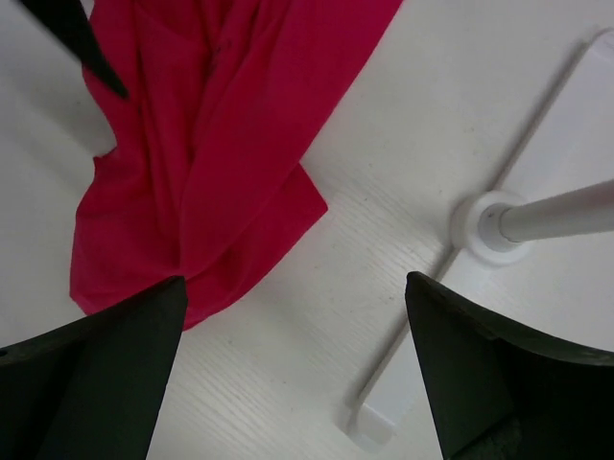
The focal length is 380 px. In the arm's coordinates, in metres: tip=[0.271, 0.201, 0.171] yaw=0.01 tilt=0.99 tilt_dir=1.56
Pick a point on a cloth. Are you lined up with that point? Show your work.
Cloth: at (203, 195)
Going straight down, the gripper lands at: (296, 279)
Error right in the picture: about -0.063 m
Error up in the picture: about 0.058 m
Picture right, in the arm's axes = (cos(yaw), sin(yaw)) = (cos(0.01), sin(0.01)) = (1.000, 0.010)
Picture up, in the arm's axes = (-sin(yaw), cos(yaw)) = (-0.010, 1.000)
Move = error right * picture right + error up * picture up = -0.063 * (1.000, 0.010) + 0.058 * (-0.010, 1.000) = (-0.064, 0.057) m
New position = tip + move = (0.271, 0.201) + (-0.064, 0.057) = (0.207, 0.258) m
Distance to move = sqrt((-0.064)^2 + 0.057^2) = 0.086 m
Lined up (within 0.02 m)? 0.086 >= 0.02, so no
